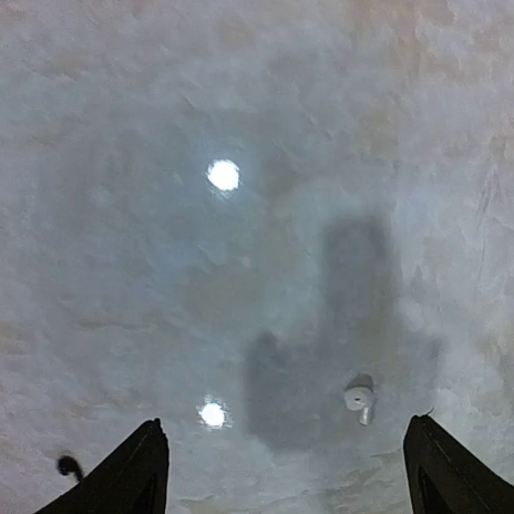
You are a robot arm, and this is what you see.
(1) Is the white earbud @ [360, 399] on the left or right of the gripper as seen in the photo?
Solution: right
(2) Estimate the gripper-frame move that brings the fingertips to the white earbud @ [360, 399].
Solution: 2.0 inches right, 3.9 inches down and 4.0 inches forward
